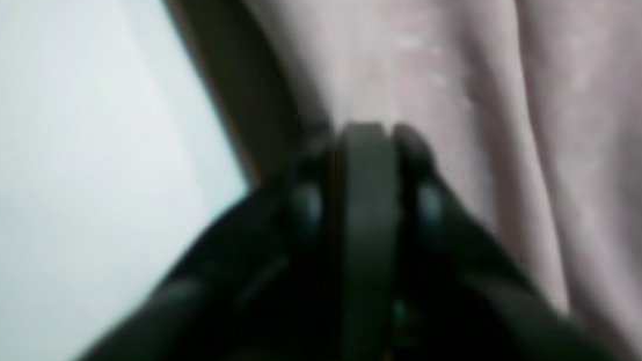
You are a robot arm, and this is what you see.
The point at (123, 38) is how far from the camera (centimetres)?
15.0 cm
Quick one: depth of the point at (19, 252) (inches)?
5.3 in
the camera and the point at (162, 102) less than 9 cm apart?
No
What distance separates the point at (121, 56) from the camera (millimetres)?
149 mm
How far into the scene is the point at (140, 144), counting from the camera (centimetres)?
14.7 cm
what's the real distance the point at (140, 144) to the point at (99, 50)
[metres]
0.024 m
